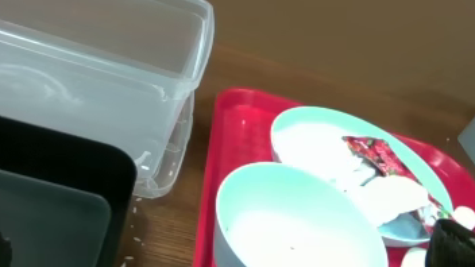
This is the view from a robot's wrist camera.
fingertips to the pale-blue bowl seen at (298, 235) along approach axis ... 18.6 cm.
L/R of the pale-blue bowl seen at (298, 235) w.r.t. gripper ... Right.
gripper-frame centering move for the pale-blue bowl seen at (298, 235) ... 6.3 cm to the right / 18.2 cm down.
